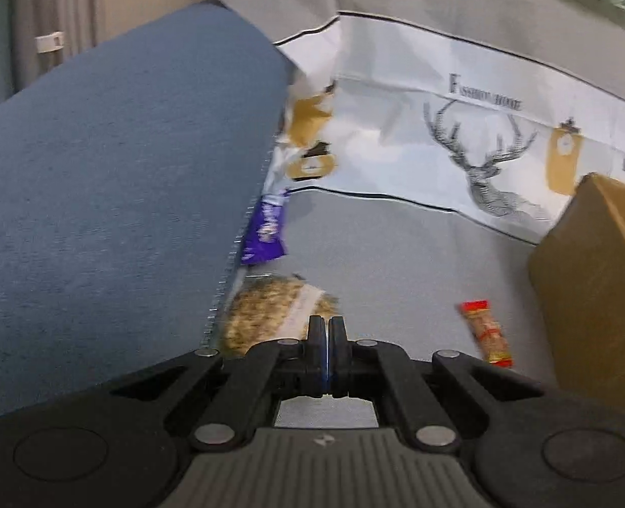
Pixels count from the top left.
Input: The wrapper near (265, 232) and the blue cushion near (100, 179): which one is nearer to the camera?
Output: the blue cushion
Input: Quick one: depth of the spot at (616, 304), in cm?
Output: 21.8 centimetres
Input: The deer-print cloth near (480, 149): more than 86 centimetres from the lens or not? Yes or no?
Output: no
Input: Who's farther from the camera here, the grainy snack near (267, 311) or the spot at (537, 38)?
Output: the spot at (537, 38)
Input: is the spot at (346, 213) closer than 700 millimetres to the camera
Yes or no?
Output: yes
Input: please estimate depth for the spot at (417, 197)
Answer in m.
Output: 0.395 metres
